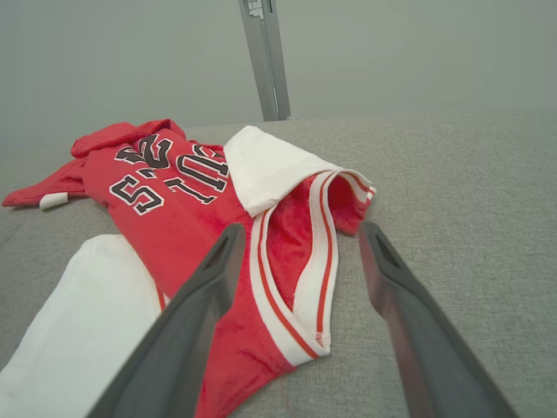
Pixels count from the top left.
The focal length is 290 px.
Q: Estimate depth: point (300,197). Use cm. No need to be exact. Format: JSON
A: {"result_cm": 22}
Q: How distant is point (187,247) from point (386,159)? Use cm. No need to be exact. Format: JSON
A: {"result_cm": 21}
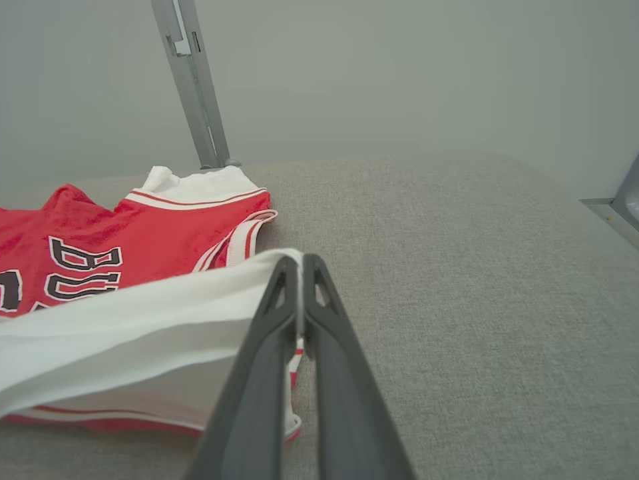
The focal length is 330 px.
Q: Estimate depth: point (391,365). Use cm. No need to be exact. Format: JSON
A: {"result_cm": 21}
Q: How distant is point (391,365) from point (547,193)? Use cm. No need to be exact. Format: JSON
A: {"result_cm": 28}
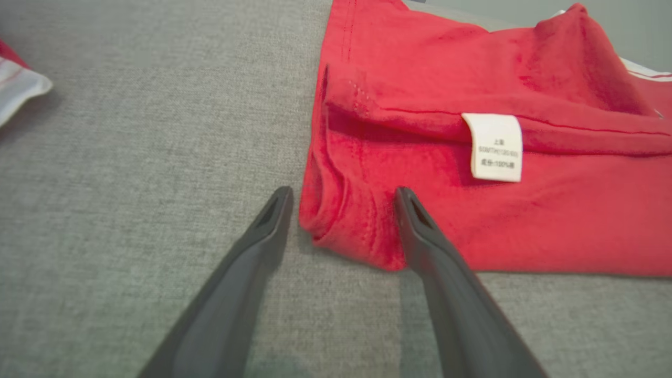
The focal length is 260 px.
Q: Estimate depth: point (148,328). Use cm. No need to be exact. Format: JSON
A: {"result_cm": 7}
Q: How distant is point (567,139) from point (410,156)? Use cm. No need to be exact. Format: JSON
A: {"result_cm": 8}
